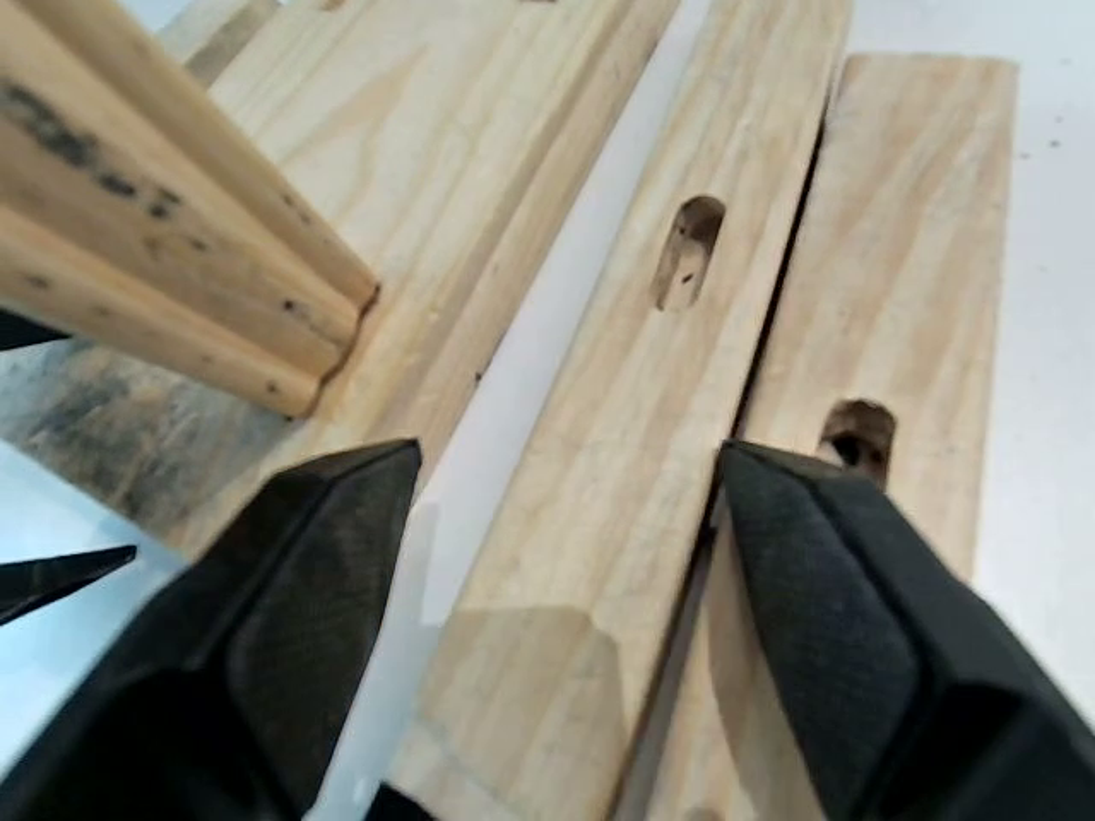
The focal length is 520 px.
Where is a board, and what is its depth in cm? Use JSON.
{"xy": [534, 691], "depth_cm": 8.7}
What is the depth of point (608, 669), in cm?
8.6
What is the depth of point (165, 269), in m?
0.09
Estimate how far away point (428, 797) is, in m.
0.08
